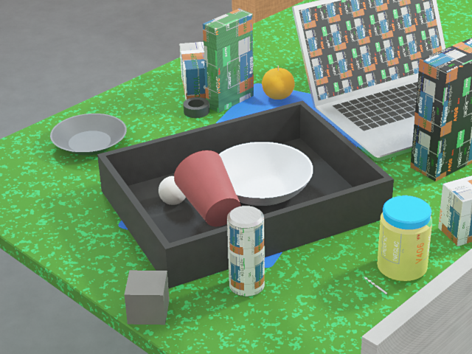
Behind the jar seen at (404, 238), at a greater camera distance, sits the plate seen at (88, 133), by 0.43 m.
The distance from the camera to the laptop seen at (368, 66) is 1.99 m.
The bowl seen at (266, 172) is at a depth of 1.76 m.
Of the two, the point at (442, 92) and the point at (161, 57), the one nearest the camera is the point at (442, 92).
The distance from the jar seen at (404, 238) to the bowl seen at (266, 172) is 0.37 m.
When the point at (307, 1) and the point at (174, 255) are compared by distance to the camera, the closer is the point at (174, 255).
